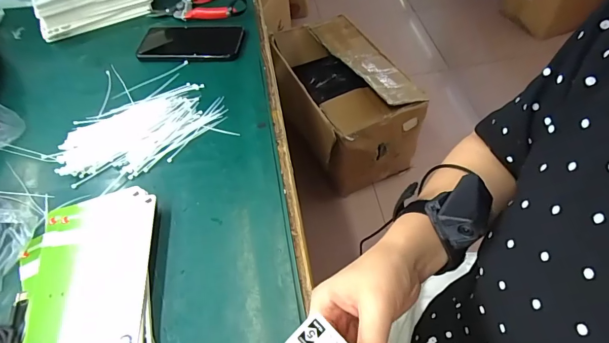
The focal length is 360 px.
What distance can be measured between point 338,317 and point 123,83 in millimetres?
440

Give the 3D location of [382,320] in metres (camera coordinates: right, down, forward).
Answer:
(0.053, 0.102, 0.249)

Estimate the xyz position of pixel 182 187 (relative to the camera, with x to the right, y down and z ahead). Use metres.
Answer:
(-0.137, 0.019, 0.411)

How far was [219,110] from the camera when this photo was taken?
0.470 m

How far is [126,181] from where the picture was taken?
421 millimetres

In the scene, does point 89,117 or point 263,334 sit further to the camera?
point 89,117

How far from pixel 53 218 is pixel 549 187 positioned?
1.480 ft

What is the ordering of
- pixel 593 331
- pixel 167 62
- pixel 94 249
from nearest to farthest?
pixel 593 331 < pixel 94 249 < pixel 167 62

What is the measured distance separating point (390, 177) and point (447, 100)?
687 mm

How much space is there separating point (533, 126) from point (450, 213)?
0.099 meters

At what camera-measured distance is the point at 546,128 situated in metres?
0.275

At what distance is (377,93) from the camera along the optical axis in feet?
3.651

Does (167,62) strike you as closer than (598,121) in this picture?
No

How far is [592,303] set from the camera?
198 millimetres

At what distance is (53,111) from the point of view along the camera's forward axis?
1.632ft

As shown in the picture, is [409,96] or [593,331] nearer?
[593,331]

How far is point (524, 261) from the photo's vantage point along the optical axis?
24.4 centimetres

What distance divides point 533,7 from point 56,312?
202.7 centimetres

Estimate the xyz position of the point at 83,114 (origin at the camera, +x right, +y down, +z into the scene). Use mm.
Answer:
(-294, -75, 486)

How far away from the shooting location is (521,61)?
67.81 inches

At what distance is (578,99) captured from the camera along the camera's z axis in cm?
24.7

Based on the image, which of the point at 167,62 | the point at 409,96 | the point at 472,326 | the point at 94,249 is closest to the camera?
the point at 472,326

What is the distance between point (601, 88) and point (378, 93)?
2.949 feet
